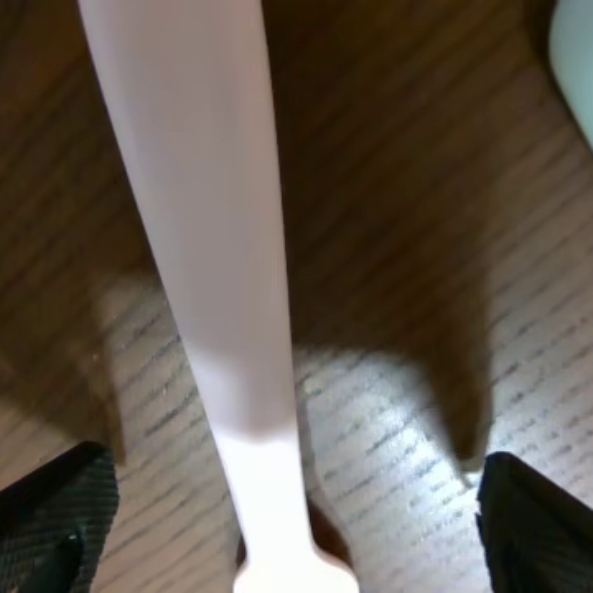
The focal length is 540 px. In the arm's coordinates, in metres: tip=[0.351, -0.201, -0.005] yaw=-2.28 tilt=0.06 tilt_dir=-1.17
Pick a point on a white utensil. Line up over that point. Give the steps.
White utensil: pixel (178, 48)
Going straight down, the gripper lands at: (292, 487)
Error right in the picture ≈ -0.014 m
Error up in the picture ≈ 0.071 m
Picture right, in the arm's axes = (cos(yaw), sin(yaw)) = (cos(-2.28), sin(-2.28)) = (-0.651, -0.759)
Picture up, in the arm's axes = (-sin(yaw), cos(yaw)) = (0.759, -0.651)
Move = error right * picture right + error up * picture up = -0.014 * (-0.651, -0.759) + 0.071 * (0.759, -0.651) = (0.063, -0.036) m
New position = tip + move = (0.351, -0.201) + (0.063, -0.036) = (0.414, -0.237) m
Distance to move = sqrt(0.063^2 + (-0.036)^2) = 0.073 m
Lined up already (within 0.02 m)? 0.073 >= 0.02, so no
